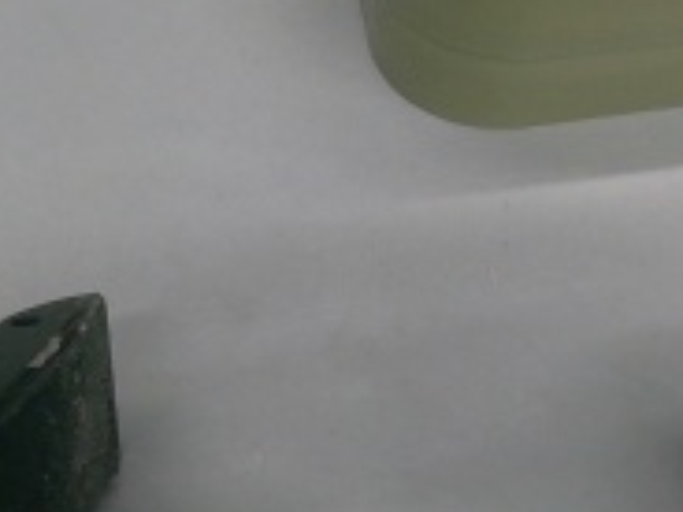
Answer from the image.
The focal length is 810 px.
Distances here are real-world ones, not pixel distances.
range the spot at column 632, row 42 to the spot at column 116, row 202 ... 8cm
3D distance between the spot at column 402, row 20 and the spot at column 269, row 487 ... 7cm
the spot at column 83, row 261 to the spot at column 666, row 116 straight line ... 9cm
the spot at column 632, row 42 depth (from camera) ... 12cm
